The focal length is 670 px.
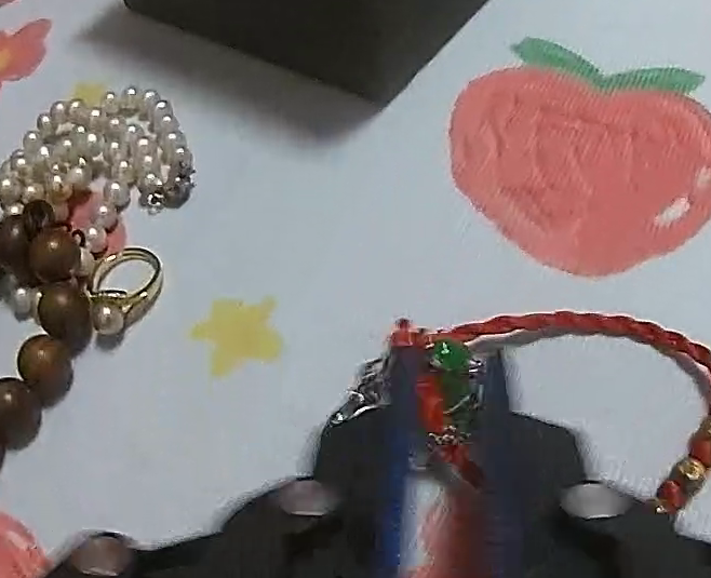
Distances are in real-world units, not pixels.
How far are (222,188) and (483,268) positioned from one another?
0.074 m

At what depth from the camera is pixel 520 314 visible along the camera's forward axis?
0.145m

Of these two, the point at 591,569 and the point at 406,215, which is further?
the point at 406,215

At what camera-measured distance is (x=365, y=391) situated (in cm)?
14.0

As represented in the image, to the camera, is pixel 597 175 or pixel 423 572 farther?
pixel 597 175

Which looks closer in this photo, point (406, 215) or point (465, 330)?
point (465, 330)

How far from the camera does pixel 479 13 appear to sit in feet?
0.661

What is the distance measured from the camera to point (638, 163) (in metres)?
0.161

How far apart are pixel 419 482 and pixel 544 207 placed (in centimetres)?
7.4

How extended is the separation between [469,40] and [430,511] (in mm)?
141

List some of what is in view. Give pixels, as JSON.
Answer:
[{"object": "red braided bracelet", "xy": [626, 343]}, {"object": "gold ring", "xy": [129, 283]}]

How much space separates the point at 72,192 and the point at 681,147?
0.557 feet

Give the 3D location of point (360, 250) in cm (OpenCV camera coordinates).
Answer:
(0.1, -0.9, 16.1)

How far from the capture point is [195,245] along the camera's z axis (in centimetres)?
16.9

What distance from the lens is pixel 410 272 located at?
0.509ft

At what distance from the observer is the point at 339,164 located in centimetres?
17.6

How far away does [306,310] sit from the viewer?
154 mm

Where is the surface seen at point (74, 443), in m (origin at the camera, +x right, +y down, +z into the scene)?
(-0.067, 0.038, 0.145)
